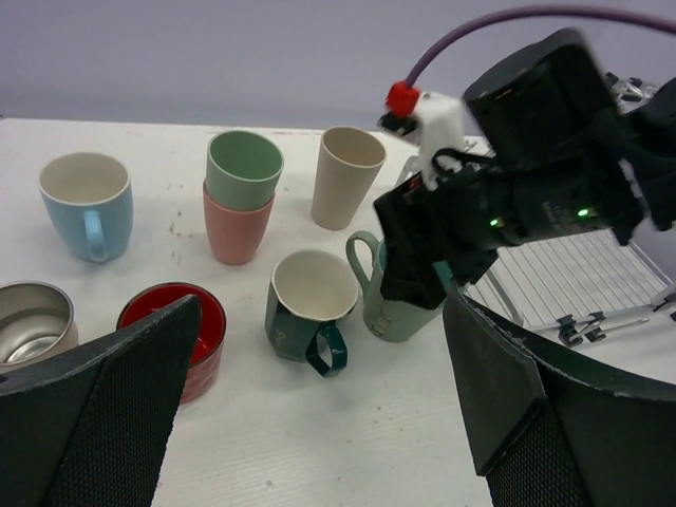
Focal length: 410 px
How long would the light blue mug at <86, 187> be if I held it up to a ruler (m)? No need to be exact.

0.12

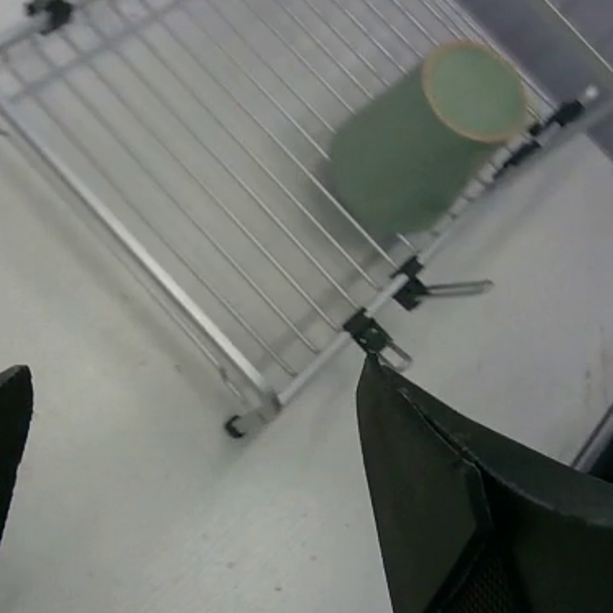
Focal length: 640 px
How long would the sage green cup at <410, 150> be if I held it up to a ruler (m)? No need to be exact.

0.14

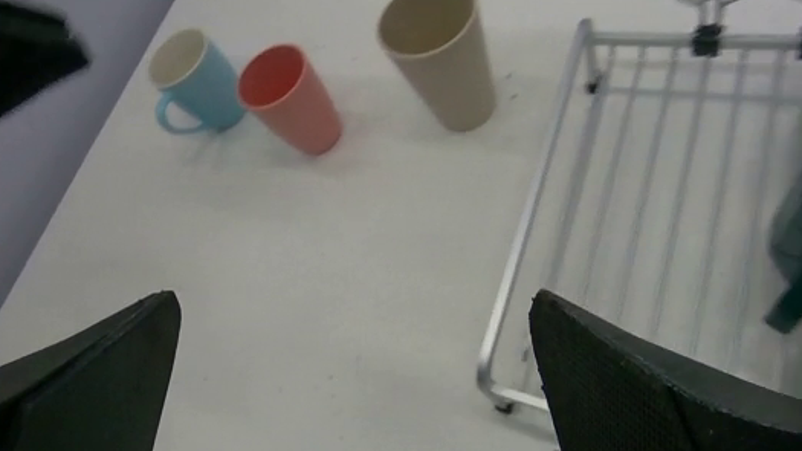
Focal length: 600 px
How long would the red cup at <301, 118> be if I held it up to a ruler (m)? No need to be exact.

0.12

